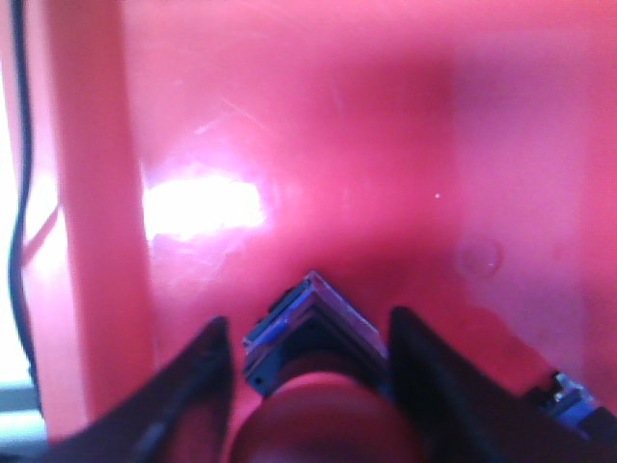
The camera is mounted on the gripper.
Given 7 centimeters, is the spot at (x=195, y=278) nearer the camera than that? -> no
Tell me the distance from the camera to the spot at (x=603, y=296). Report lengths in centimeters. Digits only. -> 16.4
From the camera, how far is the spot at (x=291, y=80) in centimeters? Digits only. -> 14.9
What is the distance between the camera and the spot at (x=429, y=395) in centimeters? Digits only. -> 8.4
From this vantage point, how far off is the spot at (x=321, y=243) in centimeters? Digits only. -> 15.7
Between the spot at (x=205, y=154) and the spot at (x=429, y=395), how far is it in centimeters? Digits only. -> 10.0
